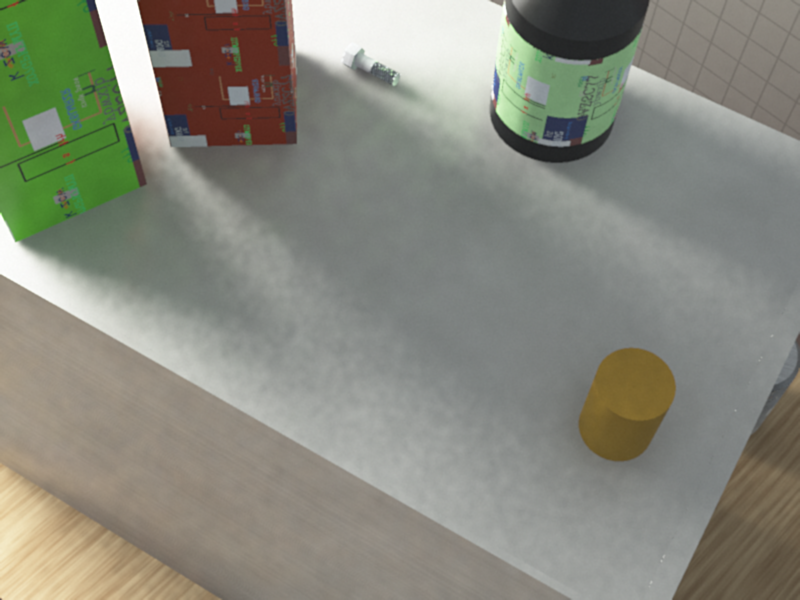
farther from viewpoint the cylinder near (626,404) vs the bolt near (368,64) = bolt
estimated depth of the spot at pixel (364,590) (inches) = 27.7
depth reading for the spot at pixel (684,3) (inches) = 47.6
